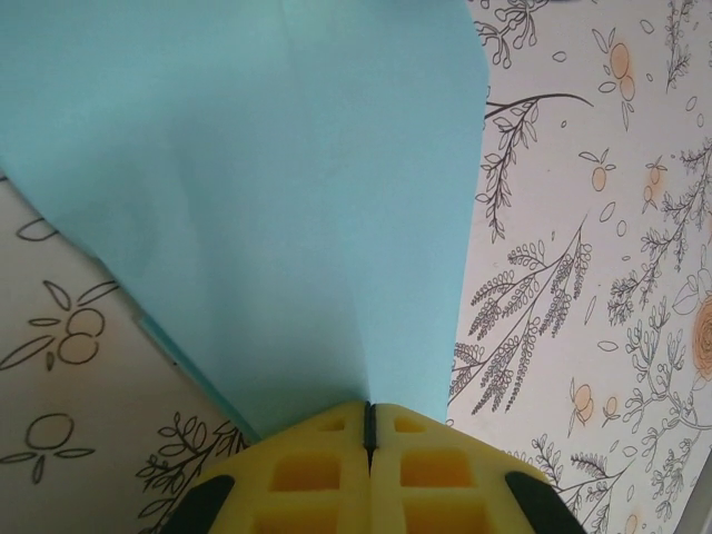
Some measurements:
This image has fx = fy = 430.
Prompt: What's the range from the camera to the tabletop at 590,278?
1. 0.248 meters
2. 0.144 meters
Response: 2

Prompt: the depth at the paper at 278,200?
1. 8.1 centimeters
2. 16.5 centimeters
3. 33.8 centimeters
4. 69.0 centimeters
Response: 1

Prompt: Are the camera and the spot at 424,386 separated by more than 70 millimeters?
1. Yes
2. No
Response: 1

